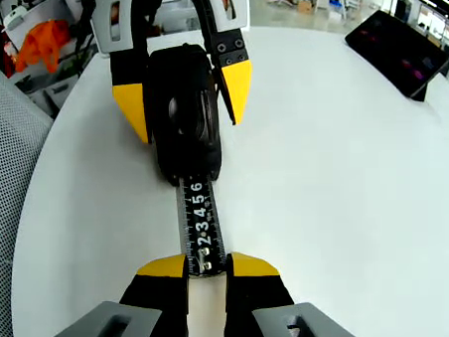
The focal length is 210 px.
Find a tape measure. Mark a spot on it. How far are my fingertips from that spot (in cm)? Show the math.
Where the fingertips would meet: at (214, 246), depth ≈ 12.5 cm
Tape measure: at (204, 248), depth ≈ 11.8 cm
Ahead = object depth − fingertip depth = 11.8 − 12.5 = -0.7 cm
Right of the fingertips ≈ -0.6 cm
Down from the fingertips ≈ -0.3 cm
Distance = √(ahead² + right² + down²) = √((-0.7)² + (-0.6)² + (-0.3)²) = 1.0 cm
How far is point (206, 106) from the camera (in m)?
0.128
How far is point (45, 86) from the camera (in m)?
1.095
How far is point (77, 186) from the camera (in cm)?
17.6
